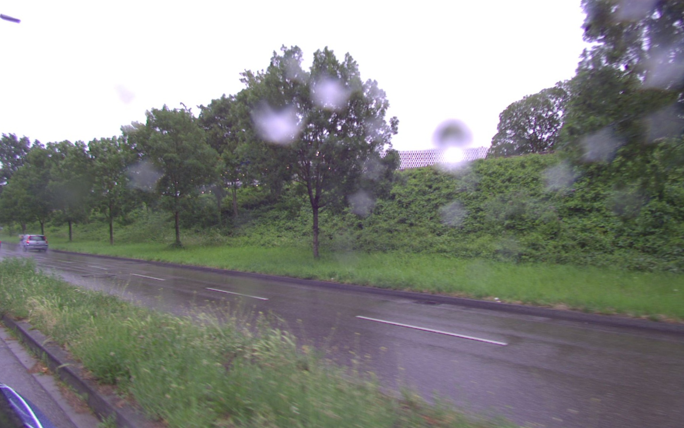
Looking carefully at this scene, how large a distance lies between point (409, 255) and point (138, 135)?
2096 cm

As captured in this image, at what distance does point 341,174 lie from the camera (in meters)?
19.6

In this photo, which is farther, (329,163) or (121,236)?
(121,236)

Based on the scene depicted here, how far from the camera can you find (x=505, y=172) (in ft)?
76.1

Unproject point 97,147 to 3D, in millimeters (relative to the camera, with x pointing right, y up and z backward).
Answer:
(-23186, 6113, -38191)

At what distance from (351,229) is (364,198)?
27.9ft

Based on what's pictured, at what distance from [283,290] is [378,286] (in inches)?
178

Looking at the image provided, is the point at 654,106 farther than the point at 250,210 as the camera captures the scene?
No

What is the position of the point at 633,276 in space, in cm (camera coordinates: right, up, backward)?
(892, -184, -1193)

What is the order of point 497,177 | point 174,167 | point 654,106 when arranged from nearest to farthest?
point 654,106 → point 497,177 → point 174,167

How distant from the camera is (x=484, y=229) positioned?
62.7 ft

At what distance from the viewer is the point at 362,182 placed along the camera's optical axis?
57.2 ft

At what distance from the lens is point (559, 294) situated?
9.01 metres

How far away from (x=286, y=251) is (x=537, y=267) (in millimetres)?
14565

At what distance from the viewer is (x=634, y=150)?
32.8 feet

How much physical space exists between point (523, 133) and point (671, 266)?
1370 inches

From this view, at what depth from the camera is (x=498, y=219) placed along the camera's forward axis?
19506 millimetres

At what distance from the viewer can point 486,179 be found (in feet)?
76.9

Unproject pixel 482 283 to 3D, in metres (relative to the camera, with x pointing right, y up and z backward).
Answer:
(3.77, -1.82, -10.56)

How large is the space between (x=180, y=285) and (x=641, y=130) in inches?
509

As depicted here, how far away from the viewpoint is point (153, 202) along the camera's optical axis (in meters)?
26.6

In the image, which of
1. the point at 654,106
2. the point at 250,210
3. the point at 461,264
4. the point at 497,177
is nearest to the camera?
the point at 654,106

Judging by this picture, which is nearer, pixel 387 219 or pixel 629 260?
pixel 629 260
